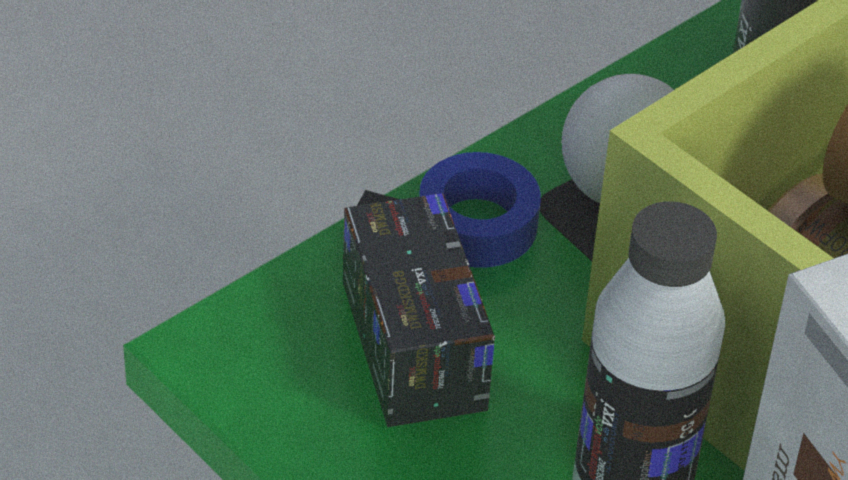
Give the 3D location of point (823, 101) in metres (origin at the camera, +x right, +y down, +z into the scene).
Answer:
(0.168, -0.058, 0.964)

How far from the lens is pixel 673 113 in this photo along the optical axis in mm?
887

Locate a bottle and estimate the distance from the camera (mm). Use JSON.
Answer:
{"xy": [653, 353], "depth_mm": 821}

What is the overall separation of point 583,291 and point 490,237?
47 millimetres

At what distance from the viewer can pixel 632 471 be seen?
2.844 feet

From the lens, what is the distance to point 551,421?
36.72 inches

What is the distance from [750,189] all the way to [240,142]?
1.003 metres

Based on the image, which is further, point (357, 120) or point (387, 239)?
point (357, 120)

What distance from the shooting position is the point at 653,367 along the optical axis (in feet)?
2.704

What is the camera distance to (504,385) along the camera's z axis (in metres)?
0.945

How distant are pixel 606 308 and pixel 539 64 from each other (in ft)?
3.904

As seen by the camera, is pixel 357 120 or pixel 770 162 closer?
pixel 770 162

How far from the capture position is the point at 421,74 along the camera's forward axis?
6.533ft

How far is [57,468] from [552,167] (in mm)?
737

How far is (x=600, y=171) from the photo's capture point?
0.985 m

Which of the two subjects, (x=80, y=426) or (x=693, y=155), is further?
(x=80, y=426)

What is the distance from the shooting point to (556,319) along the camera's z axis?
0.973 m

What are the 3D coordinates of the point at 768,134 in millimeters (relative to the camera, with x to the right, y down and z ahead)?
(142, -44, 945)
